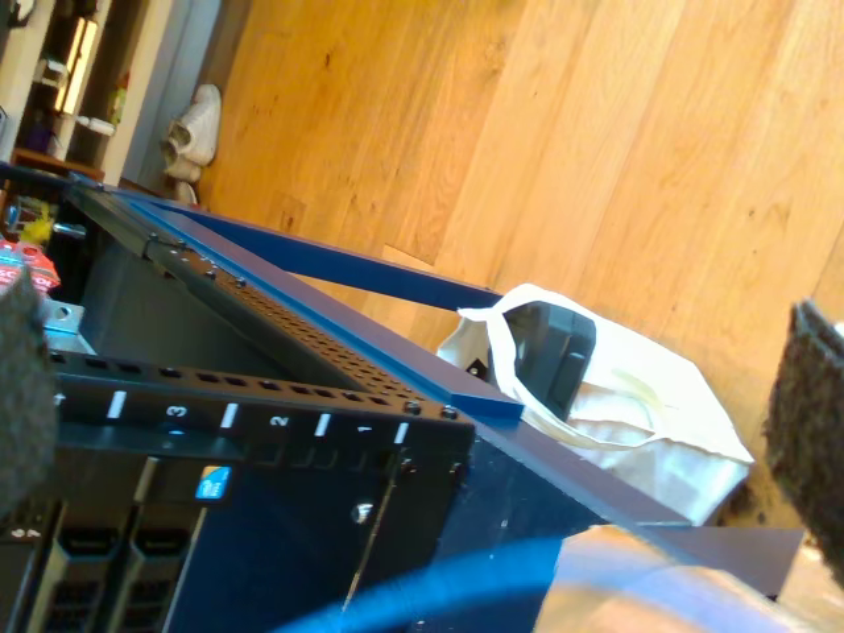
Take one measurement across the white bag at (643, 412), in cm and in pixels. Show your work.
True span ≈ 38.7 cm
Edge pixels: (468, 308), (745, 474)
Span in pixels = √((745 - 468)² + (474 - 308)²) = 323 px
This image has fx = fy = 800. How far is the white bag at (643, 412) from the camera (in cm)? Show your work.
Depth = focal length · true span / span in pixels = 800 · 38.7 / 323 = 95.9 cm
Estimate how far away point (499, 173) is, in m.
1.43
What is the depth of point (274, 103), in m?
2.10
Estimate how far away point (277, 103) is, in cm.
208.5
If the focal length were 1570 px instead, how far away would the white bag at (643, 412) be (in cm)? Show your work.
Depth = focal length · true span / span in pixels = 1570 · 38.7 / 323 = 188.1 cm
